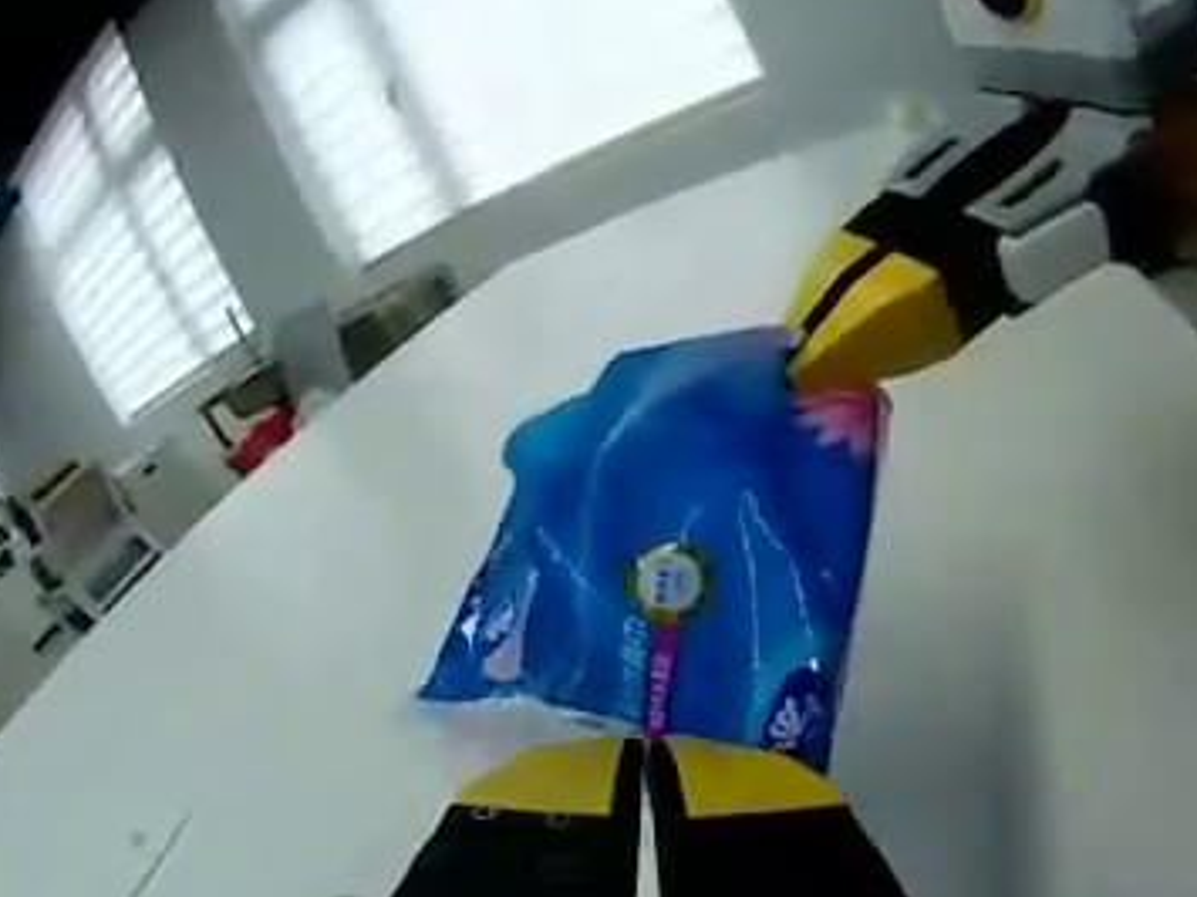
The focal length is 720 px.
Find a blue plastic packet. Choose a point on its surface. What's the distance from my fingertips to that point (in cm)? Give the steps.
Where the fingertips would meet: at (652, 682), depth ≈ 12.4 cm
Blue plastic packet: at (665, 581), depth ≈ 15.2 cm
Ahead = object depth - fingertip depth = 15.2 - 12.4 = 2.8 cm
Right of the fingertips ≈ 0.3 cm
Down from the fingertips ≈ -1.2 cm
Total distance = sqrt(ahead^2 + right^2 + down^2) = sqrt(2.8^2 + 0.3^2 + (-1.2)^2) = 3.1 cm
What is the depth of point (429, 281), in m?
2.32
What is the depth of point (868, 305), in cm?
17.8
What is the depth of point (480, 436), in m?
0.66
